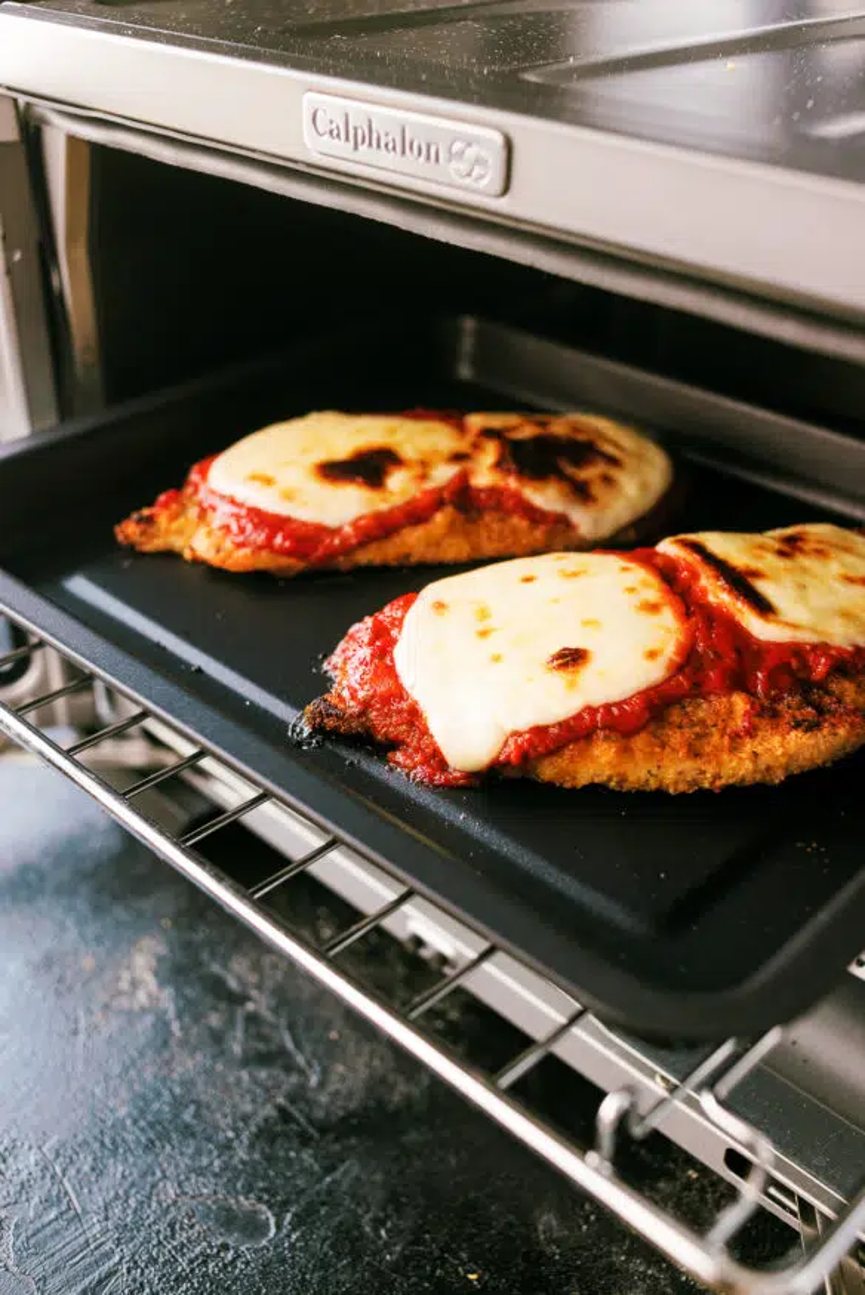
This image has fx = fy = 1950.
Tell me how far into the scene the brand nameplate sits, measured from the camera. 51.9 cm
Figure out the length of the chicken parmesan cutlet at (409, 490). 19.5 cm
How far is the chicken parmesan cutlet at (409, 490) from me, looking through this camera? 67.5 cm
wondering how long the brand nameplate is 5.6 cm
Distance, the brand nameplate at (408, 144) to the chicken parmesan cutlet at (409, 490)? 17.5 cm
